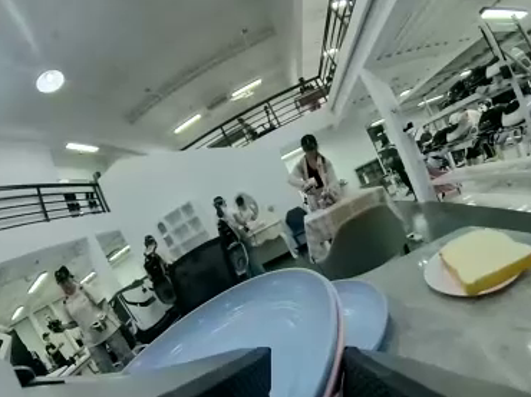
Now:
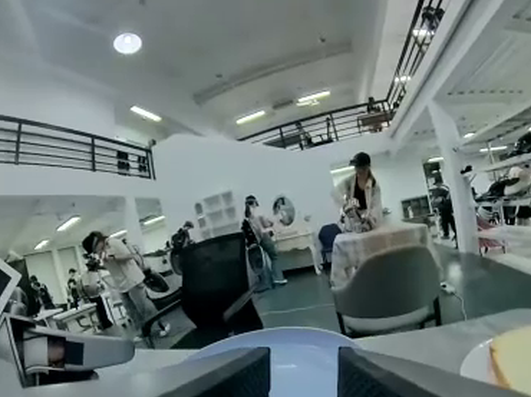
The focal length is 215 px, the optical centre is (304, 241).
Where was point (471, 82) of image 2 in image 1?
[396, 44]
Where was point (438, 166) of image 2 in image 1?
[382, 128]
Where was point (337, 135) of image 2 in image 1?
[279, 121]
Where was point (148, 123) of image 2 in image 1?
[86, 157]
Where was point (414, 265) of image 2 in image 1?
[377, 223]
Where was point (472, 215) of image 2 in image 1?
[423, 167]
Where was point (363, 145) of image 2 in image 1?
[306, 125]
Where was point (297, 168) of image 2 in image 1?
[248, 162]
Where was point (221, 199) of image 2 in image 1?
[182, 213]
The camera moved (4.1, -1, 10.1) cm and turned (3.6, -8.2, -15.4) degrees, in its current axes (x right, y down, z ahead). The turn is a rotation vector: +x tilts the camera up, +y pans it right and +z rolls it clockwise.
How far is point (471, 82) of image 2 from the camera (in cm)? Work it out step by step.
Same point in image 1: (396, 44)
Lens distortion: too large to triangulate
Depth by eye: about 224.4 cm
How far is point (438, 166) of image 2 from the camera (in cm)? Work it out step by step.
Same point in image 1: (382, 128)
Lens distortion: too large to triangulate
Depth by eye: about 537.5 cm
